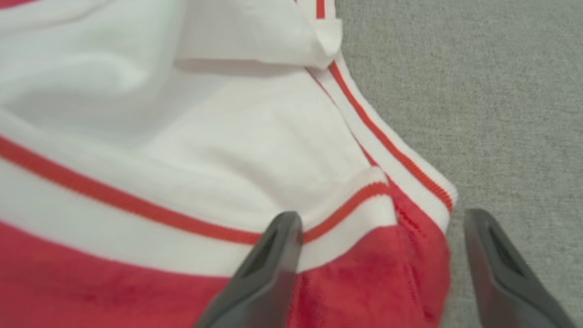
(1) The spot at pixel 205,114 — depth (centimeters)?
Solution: 12.2 centimeters
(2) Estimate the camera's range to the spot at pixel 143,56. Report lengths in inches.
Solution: 4.5 inches
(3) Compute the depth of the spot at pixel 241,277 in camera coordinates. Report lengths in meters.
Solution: 0.084 meters
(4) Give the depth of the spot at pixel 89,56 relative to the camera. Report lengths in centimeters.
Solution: 11.3 centimeters
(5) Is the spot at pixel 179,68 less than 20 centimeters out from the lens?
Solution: yes
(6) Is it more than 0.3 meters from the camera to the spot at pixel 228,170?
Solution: no
